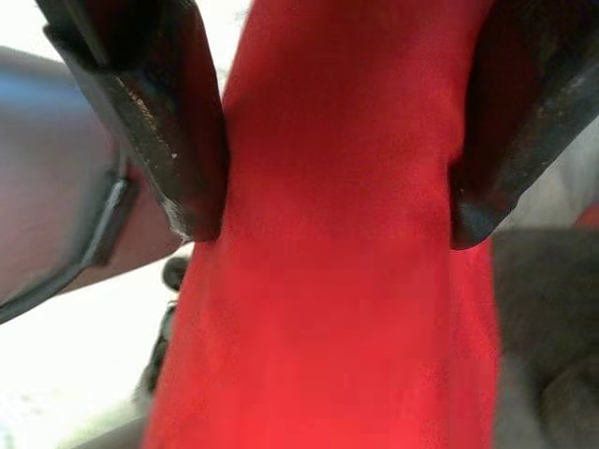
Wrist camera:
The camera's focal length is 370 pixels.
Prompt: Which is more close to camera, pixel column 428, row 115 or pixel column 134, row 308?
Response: Pixel column 428, row 115

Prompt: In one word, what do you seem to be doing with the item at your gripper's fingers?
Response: Grasping

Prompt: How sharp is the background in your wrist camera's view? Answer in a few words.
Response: Blurry and out of focus

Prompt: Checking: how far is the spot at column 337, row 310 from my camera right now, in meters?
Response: Around 0.072 metres

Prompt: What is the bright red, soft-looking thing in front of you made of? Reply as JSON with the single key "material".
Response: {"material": "fabric"}

